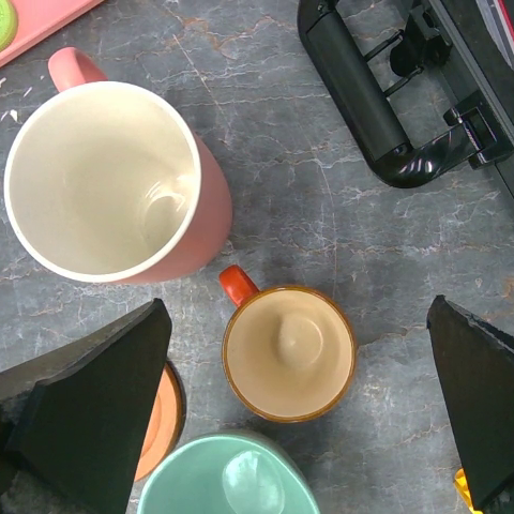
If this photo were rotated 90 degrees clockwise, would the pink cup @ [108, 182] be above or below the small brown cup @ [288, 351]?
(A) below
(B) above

B

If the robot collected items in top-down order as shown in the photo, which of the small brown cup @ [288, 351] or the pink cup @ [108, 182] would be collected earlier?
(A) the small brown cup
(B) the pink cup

B

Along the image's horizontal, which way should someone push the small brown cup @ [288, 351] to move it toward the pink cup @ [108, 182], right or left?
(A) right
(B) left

B

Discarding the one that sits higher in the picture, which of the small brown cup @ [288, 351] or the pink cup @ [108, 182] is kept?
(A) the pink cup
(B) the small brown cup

B

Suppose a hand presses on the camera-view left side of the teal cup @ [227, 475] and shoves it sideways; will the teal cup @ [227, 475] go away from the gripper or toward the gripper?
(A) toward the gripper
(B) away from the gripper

A

